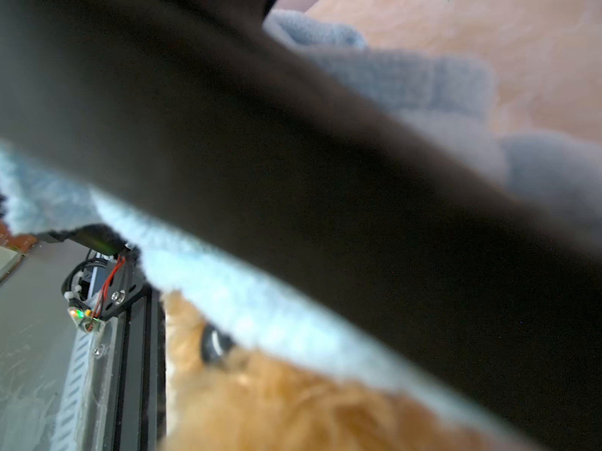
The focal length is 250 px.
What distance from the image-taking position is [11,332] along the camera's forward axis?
367 millimetres

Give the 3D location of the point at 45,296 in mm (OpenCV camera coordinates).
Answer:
(-398, 103, 376)

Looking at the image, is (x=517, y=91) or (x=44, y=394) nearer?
(x=517, y=91)

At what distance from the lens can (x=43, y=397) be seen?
0.861ft

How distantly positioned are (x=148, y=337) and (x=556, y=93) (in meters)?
0.381

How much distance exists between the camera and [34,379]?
28.5 centimetres

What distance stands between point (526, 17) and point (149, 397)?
0.445m

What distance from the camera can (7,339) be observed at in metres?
0.360

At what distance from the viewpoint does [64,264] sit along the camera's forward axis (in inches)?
15.67

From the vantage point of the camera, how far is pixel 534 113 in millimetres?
182

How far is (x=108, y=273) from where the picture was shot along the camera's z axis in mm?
313

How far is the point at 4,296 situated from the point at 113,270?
38.1cm

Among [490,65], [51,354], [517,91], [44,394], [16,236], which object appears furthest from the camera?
[16,236]

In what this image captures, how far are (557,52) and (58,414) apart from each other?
52.3 centimetres

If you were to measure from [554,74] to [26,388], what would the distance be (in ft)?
1.911

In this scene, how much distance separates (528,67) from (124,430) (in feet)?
1.373

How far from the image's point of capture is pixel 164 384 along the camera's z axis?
8.25 inches

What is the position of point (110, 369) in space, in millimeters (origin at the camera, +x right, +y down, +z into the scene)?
(-183, 130, 239)

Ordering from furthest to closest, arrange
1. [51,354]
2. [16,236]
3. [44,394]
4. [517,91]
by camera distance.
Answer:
1. [16,236]
2. [51,354]
3. [44,394]
4. [517,91]

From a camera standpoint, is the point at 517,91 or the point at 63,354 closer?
the point at 517,91

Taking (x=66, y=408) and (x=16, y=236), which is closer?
(x=66, y=408)

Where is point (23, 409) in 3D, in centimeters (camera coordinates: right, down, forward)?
(-30.4, 18.9, 26.8)

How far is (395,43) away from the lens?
11.45 inches
